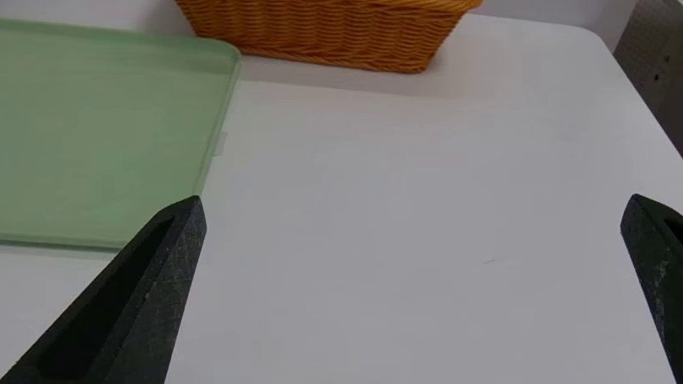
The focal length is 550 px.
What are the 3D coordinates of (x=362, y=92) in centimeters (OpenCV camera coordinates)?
(2.0, -9.1, 51.1)

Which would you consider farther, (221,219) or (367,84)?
(367,84)

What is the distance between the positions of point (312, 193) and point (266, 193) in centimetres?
3.2

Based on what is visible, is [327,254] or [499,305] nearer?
[499,305]

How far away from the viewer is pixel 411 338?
30.7 centimetres

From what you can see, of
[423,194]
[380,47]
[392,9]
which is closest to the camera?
[423,194]

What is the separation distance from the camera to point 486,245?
14.57 inches

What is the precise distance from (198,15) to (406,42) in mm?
188

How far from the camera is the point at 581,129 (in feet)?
1.637

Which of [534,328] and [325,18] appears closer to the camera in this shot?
[534,328]

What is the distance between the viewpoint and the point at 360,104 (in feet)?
1.618

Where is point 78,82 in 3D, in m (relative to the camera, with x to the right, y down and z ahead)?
(-0.220, -0.091, 0.475)

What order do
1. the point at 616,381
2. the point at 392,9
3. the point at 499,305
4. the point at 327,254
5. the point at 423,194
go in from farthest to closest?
the point at 392,9 > the point at 423,194 > the point at 327,254 > the point at 499,305 > the point at 616,381

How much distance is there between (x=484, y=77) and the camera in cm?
55.8

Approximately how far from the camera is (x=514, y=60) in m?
0.591

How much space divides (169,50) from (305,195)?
23.4cm

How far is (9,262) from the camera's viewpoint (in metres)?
0.326

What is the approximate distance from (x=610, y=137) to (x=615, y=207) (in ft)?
0.340

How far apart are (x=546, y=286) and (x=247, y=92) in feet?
0.985

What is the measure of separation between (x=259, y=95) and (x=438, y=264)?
9.18 inches

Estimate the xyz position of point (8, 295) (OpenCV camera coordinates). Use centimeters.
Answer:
(-18.6, 5.8, 30.8)

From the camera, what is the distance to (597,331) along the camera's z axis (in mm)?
321

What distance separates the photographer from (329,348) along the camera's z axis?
29.8 centimetres
